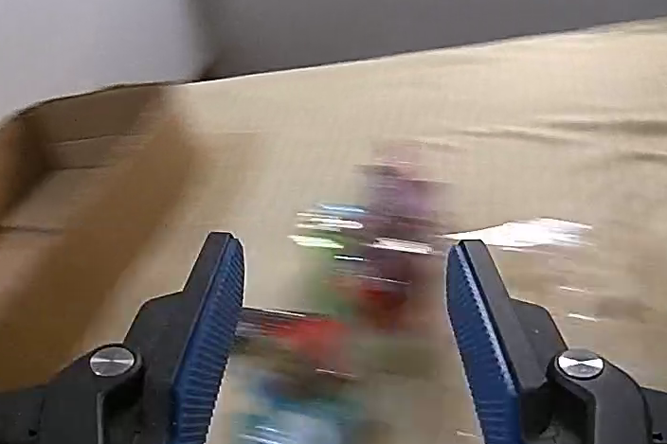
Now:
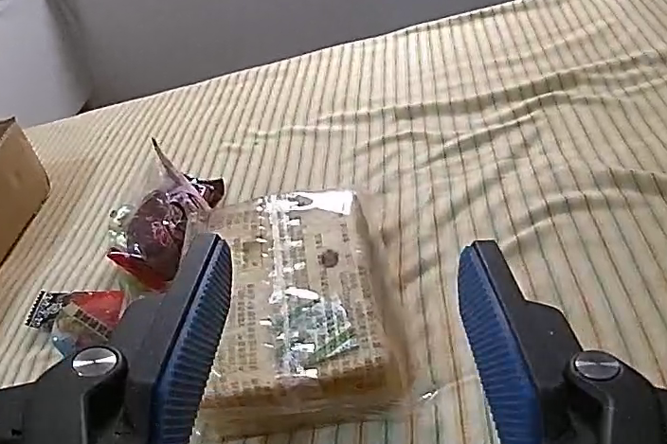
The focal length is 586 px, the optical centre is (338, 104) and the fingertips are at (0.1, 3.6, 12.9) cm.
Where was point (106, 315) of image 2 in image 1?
[311, 347]
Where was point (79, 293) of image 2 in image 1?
[269, 316]
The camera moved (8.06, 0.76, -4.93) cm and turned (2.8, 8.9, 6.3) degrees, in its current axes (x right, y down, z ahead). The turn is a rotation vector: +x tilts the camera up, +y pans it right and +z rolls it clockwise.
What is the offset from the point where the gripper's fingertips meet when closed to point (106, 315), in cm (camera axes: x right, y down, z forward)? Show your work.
In image 1: (311, 347)
Lens distortion: too large to triangulate
Depth ~ 25.2 cm
Right of the camera ~ -11.1 cm
Down from the camera ~ 10.2 cm
From the fingertips = (right, down, depth) - fingertips = (-11.1, 10.2, 25.2) - (0.1, 3.6, 12.9) = (-11.2, 6.6, 12.3) cm
Between the fingers? no
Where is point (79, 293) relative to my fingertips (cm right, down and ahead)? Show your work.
In image 1: (269, 316)
Lens distortion: too large to triangulate
Depth ~ 28.0 cm
Right of the camera ~ -13.9 cm
Down from the camera ~ 10.2 cm
From the fingertips = (right, down, depth) - fingertips = (-13.9, 10.2, 28.0) - (0.1, 3.6, 12.9) = (-14.0, 6.6, 15.1) cm
Between the fingers? no
